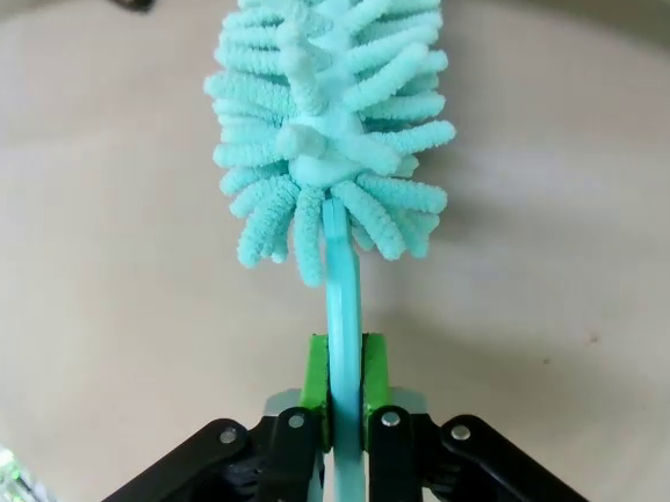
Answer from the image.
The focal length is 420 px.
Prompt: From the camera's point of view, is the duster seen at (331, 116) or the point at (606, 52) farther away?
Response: point at (606, 52)

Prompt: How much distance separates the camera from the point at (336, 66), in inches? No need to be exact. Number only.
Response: 4

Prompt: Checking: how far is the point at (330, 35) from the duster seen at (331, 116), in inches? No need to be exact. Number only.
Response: 1

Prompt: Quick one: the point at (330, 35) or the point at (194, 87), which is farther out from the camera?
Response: point at (194, 87)

